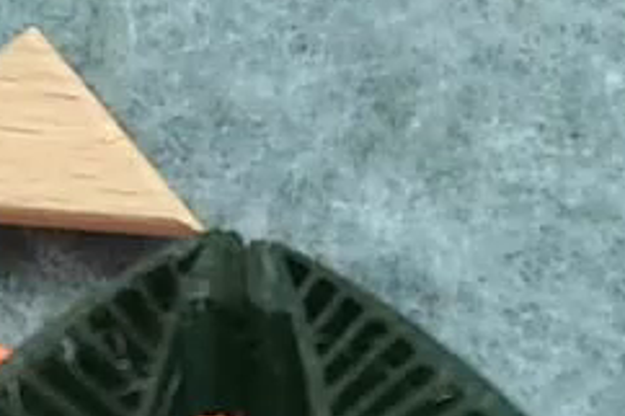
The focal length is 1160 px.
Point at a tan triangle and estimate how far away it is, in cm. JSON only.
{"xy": [14, 145], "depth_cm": 14.1}
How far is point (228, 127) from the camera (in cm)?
15.2
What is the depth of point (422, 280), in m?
0.15
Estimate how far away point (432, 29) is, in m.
0.16
